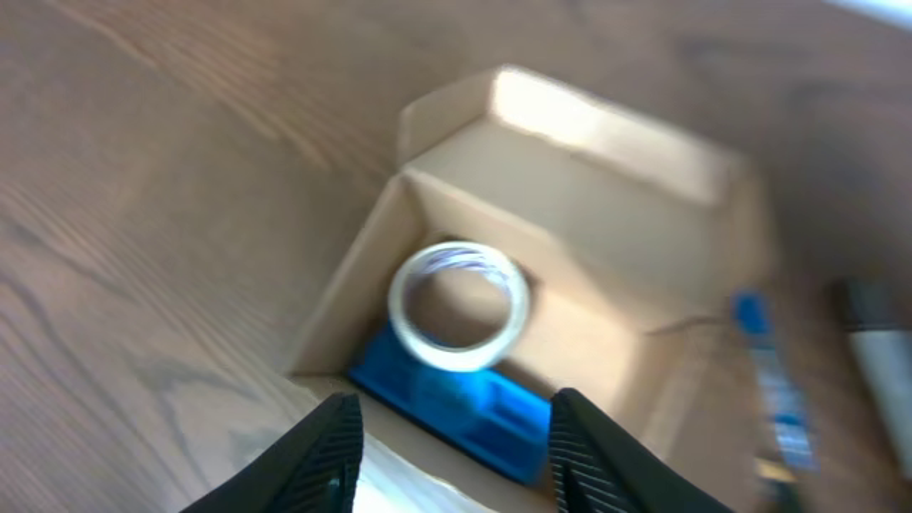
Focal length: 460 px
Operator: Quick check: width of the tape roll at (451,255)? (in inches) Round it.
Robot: Something like 4 in.
